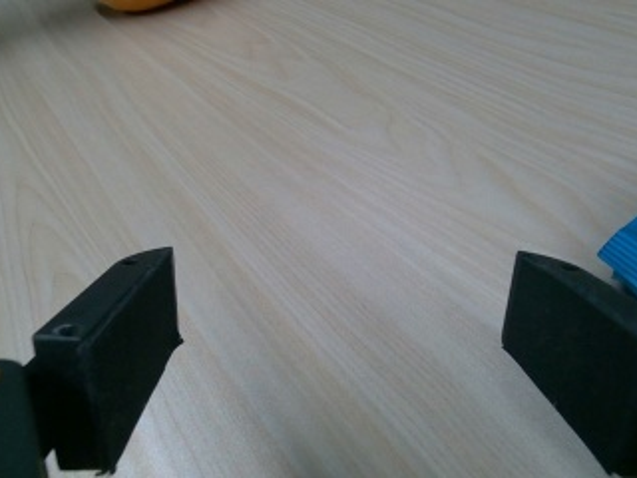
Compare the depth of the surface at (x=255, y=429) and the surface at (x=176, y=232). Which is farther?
The surface at (x=176, y=232)
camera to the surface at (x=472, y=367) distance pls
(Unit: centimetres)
14.4 centimeters
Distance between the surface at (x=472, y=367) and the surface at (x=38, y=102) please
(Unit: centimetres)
32.1 centimeters
